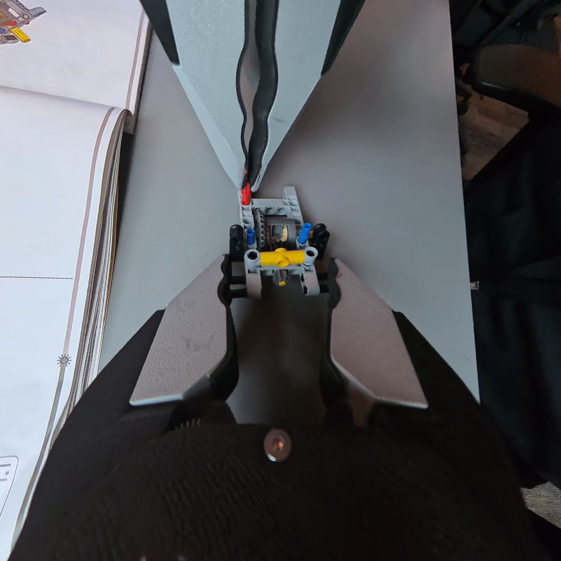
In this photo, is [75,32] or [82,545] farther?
[75,32]

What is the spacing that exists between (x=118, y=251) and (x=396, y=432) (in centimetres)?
16.1

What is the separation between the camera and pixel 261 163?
0.411ft

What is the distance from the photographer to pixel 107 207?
5.43 inches

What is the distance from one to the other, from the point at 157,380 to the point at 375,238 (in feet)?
0.55

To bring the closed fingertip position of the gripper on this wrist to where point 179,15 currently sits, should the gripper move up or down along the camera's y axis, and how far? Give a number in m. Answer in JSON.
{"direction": "up", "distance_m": 0.069}

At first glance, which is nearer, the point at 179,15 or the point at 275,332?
the point at 179,15

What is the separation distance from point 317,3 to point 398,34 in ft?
0.84

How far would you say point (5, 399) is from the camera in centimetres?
11.1

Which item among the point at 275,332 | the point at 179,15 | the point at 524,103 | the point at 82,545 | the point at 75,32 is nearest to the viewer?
the point at 82,545

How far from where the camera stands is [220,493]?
1.70 inches

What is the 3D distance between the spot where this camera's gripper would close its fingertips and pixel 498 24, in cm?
106.2

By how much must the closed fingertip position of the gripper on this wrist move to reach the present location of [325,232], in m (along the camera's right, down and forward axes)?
(0.025, -0.012, -0.022)

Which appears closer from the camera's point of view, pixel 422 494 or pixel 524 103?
pixel 422 494

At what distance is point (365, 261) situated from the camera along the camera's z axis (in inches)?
6.80

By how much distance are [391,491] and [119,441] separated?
0.06m

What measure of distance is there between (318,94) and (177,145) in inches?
5.11

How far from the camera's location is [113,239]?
140 mm

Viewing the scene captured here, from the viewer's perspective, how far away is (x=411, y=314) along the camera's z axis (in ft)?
0.55

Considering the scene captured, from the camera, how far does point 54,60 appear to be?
161 millimetres

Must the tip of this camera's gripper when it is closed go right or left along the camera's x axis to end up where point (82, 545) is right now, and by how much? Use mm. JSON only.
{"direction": "left", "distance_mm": 32}

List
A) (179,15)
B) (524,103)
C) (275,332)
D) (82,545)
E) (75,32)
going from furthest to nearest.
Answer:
1. (524,103)
2. (75,32)
3. (275,332)
4. (179,15)
5. (82,545)

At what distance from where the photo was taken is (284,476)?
0.148 feet

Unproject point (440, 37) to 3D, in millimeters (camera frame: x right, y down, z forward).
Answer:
(177, -269, 261)

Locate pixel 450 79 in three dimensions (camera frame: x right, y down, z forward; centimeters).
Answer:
(17.8, -21.1, 24.6)

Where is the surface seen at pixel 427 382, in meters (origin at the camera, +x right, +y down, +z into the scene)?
(0.041, 0.029, 0.066)

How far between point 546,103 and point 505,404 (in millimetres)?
370
